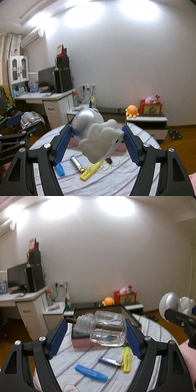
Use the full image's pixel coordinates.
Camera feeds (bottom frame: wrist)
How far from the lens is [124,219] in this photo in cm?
123.7

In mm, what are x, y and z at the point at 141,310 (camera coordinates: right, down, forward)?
(668, 245, 1318)

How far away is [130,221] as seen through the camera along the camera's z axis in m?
1.258

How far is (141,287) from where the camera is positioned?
1641 millimetres

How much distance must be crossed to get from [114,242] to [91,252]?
0.419 m

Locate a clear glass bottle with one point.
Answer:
(104,330)

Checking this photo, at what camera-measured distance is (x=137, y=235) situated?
4.452ft

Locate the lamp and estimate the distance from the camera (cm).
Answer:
[172, 304], 11.2 cm

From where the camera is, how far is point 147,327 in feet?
1.272

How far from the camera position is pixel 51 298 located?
135.4 centimetres

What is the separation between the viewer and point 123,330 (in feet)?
0.324

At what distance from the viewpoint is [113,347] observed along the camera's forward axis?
0.999 feet

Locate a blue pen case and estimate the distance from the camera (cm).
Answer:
(91, 373), 18.9 cm

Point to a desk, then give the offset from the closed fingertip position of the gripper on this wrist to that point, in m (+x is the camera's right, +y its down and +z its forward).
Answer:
[25,301], offset (-0.861, 0.054, 0.739)

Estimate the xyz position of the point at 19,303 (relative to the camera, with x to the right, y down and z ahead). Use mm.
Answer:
(-983, 115, 853)

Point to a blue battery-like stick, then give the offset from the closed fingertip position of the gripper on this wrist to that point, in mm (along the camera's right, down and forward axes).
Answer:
(108, 360), offset (41, 169, 103)

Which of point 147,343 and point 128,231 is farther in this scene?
point 128,231

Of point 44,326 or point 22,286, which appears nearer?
point 44,326

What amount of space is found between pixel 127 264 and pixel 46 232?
150.9cm

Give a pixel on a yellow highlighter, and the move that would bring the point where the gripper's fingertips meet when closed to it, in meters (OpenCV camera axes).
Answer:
(126, 359), offset (0.101, 0.171, 0.105)

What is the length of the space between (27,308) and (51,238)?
1127 millimetres

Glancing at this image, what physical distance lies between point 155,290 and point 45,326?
2.127 meters

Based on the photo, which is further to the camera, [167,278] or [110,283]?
[167,278]
